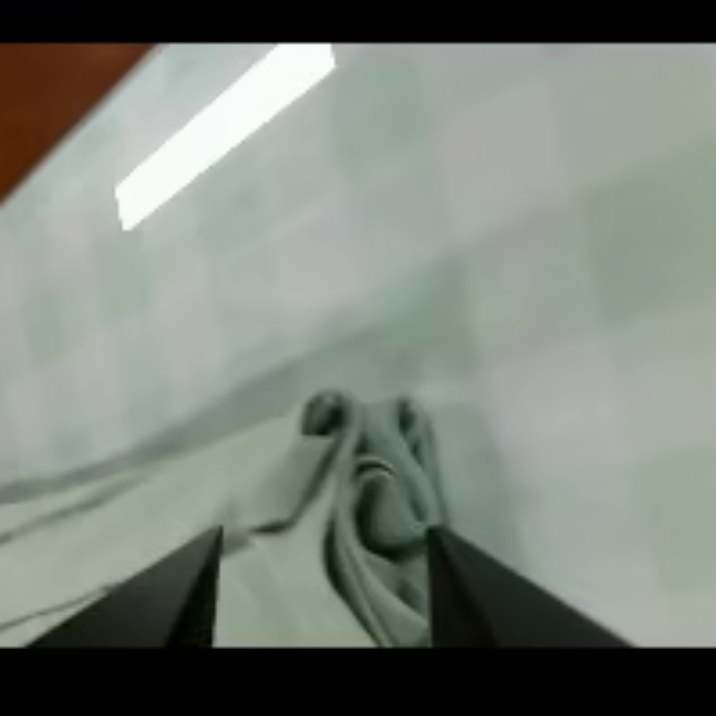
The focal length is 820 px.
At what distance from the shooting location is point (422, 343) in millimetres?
274

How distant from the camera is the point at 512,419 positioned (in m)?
0.254

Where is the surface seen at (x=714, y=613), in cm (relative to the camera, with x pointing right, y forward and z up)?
(9.3, 21.9, -6.7)

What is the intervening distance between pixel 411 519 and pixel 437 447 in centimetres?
2.6

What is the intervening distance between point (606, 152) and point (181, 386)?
20.6 cm

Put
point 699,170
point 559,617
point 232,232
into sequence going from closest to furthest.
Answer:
point 559,617
point 699,170
point 232,232

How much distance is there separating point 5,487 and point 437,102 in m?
0.360

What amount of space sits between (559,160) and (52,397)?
0.307m

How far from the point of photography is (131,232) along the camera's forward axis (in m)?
0.376

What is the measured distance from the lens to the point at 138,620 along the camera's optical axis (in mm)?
136

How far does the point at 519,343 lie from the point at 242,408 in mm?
130

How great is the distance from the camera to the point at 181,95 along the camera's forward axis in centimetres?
34.5

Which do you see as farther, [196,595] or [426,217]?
[426,217]

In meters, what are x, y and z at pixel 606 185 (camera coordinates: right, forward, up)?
(0.067, 0.230, 0.047)

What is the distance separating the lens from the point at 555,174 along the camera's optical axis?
0.239m

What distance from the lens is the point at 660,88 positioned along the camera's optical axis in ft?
0.718

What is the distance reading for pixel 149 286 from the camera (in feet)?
1.216

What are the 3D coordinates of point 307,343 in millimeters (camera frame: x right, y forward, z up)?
(-19, 309, 5)

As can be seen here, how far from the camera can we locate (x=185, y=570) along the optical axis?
0.531 feet

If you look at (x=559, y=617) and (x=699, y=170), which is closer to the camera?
(x=559, y=617)

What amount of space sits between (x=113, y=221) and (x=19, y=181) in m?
0.091

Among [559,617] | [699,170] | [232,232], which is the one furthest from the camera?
[232,232]
